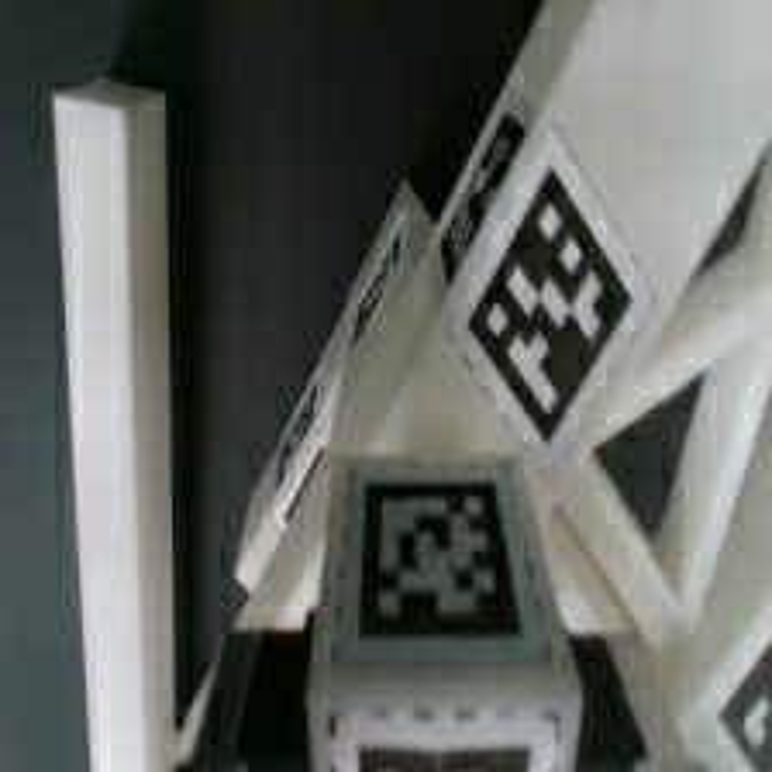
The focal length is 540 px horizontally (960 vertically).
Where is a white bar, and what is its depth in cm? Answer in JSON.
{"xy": [112, 139], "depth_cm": 15.6}
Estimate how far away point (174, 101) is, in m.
0.183
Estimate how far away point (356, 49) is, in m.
0.180
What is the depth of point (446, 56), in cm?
18.1
